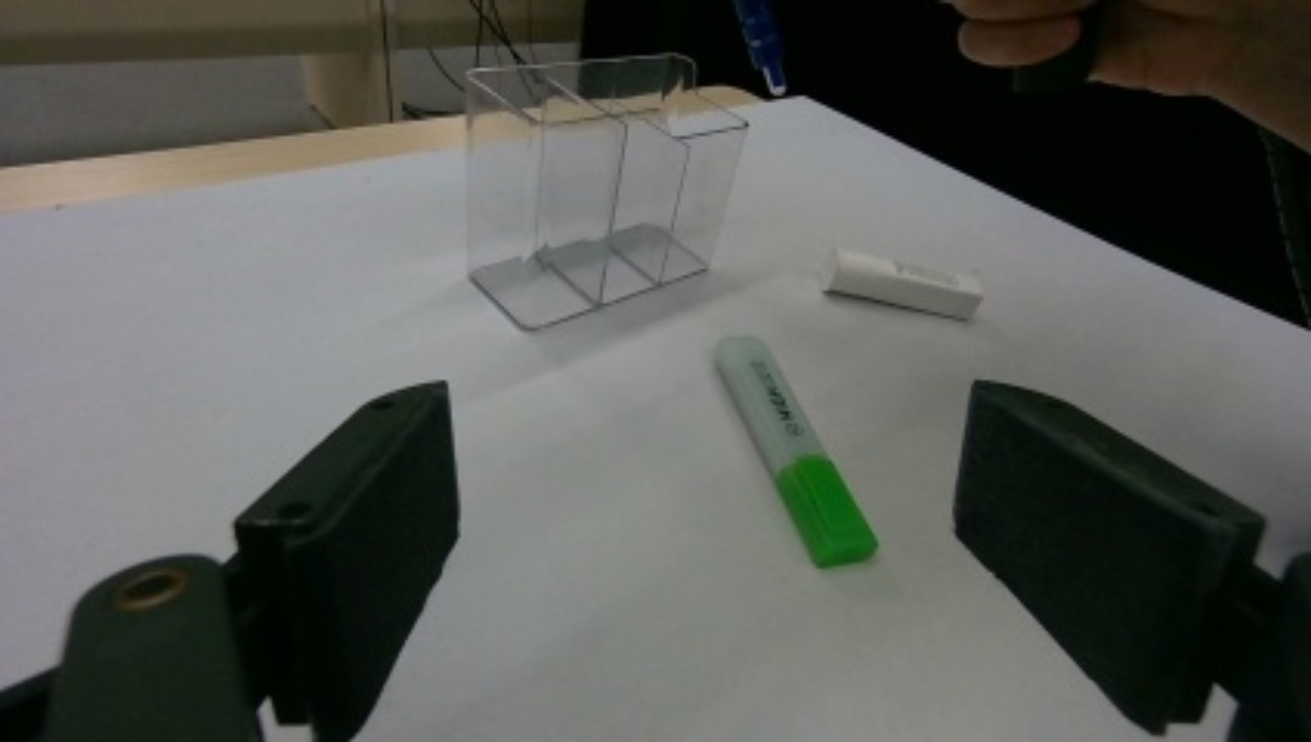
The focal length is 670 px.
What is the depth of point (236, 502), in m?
0.23
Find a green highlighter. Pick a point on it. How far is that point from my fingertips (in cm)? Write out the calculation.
Where the fingertips would meet: at (712, 416), depth ≈ 11.4 cm
Green highlighter: at (839, 536), depth ≈ 24.2 cm
Ahead = object depth - fingertip depth = 24.2 - 11.4 = 12.8 cm
Right of the fingertips ≈ 5.7 cm
Down from the fingertips ≈ 5.2 cm
Distance = sqrt(ahead^2 + right^2 + down^2) = sqrt(12.8^2 + 5.7^2 + 5.2^2) = 14.9 cm
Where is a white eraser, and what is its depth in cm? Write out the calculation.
Position in the image: (867, 276)
Opposite edges: (825, 268), (977, 299)
Span in the image = sqrt((977 - 825)^2 + (299 - 268)^2) = 155 px
Physical span ≈ 8.8 cm
Depth = focal length * physical span / span in the image = 670 * 8.8 / 155 = 38.0 cm
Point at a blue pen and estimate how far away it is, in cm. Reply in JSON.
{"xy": [762, 41], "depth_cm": 23.5}
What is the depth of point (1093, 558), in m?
0.07
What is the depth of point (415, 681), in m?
0.19
